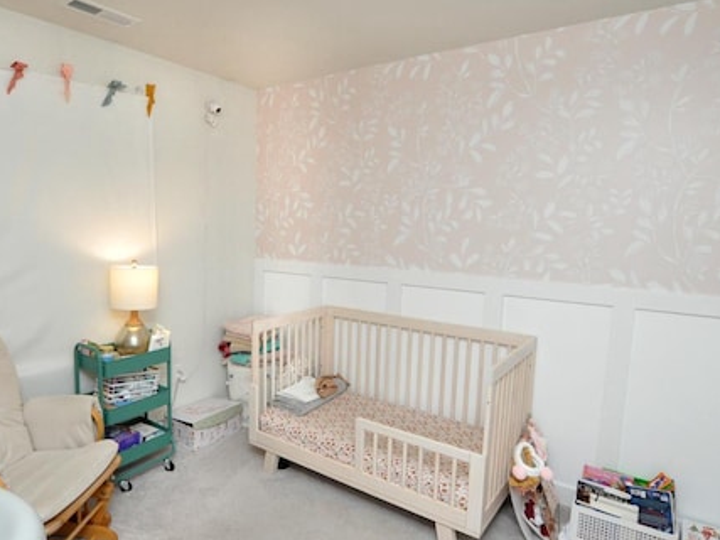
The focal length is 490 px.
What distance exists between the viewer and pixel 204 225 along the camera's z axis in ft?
10.6

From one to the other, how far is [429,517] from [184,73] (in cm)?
285

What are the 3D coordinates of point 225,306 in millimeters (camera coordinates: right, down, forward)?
(-995, 264, 3436)

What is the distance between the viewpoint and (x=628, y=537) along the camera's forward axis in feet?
7.31

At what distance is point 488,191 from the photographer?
2715 millimetres

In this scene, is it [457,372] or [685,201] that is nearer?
[685,201]

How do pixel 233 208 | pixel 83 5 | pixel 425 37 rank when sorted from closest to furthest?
pixel 83 5
pixel 425 37
pixel 233 208

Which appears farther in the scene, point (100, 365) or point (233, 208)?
point (233, 208)

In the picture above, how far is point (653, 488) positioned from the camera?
7.63ft

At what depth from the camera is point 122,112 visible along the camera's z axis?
265 centimetres

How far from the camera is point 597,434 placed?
2539 mm

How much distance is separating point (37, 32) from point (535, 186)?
2.61 metres

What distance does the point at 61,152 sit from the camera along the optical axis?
239cm

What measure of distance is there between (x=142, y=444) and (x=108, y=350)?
1.80 feet

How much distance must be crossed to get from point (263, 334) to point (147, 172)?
1.21 m

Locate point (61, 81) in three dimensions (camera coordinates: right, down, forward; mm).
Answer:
(-1536, -965, 2346)

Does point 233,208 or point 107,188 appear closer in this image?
point 107,188

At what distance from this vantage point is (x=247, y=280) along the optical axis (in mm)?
3628

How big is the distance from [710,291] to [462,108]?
144 centimetres

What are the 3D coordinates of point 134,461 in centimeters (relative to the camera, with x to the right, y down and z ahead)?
(-125, 105, 252)

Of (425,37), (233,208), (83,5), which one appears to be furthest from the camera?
(233,208)

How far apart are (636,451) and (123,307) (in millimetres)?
2698

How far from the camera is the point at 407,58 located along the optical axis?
2.87 meters
